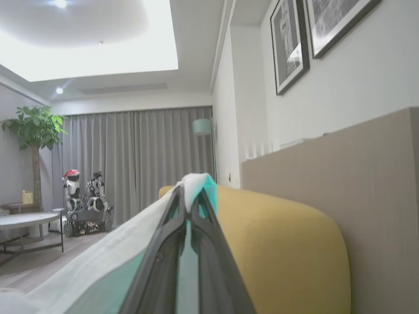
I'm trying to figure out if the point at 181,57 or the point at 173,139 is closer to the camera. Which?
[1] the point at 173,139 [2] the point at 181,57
[2]
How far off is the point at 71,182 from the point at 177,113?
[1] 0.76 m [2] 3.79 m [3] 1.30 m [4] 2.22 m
[4]
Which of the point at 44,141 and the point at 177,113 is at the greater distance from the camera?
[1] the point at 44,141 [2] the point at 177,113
[2]
